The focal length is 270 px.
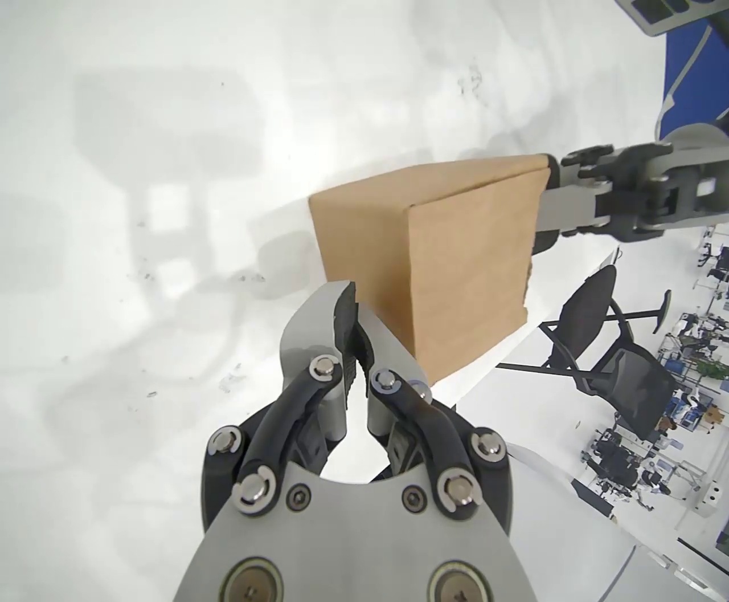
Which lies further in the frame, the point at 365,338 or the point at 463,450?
the point at 365,338

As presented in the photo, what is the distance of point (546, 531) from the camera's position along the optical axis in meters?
0.268

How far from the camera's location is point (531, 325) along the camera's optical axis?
1.096 ft

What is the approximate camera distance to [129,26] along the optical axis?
0.291 ft

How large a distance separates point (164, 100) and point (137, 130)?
16 millimetres

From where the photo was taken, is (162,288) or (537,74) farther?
(537,74)

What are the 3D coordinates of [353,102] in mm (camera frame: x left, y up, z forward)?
(1, 109, 141)

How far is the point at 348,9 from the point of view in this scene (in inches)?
4.86

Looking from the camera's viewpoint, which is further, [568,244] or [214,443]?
[568,244]

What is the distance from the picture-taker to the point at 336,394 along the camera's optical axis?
86mm

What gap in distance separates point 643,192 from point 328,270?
6.42 inches

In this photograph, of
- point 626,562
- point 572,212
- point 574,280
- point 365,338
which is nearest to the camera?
point 365,338

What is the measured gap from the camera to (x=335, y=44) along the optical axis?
12.6 centimetres

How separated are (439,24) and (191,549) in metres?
0.391

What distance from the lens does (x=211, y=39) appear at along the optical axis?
0.338 feet

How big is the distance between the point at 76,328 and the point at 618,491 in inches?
251.61

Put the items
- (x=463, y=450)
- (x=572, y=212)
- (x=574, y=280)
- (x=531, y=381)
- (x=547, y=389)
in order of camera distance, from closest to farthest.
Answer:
(x=463, y=450) < (x=572, y=212) < (x=574, y=280) < (x=531, y=381) < (x=547, y=389)

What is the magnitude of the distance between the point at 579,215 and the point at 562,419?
4.385 m

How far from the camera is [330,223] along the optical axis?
13.9cm

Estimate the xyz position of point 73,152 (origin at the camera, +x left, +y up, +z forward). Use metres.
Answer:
(0.107, 0.059, 0.094)

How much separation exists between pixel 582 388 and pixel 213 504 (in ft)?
4.907

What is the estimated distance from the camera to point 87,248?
106mm

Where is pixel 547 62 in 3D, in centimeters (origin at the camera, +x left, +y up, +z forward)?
(-15.5, 19.8, 20.1)
